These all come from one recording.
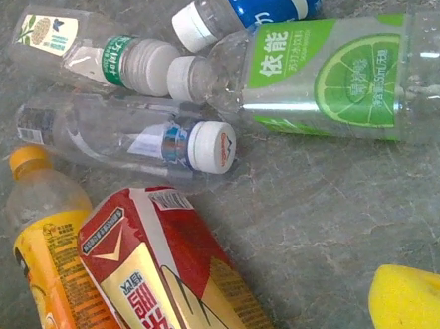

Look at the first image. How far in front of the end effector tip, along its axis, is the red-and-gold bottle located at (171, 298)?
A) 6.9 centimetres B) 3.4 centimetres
A
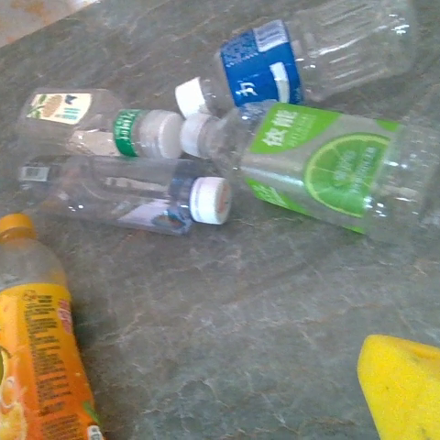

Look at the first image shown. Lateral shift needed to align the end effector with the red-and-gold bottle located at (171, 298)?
Left 0.2 centimetres
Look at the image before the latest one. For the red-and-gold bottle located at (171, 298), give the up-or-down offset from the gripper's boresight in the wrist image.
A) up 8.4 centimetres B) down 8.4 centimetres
B
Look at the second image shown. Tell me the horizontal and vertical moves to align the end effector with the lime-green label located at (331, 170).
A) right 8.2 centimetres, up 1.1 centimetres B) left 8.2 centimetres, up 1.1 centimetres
A
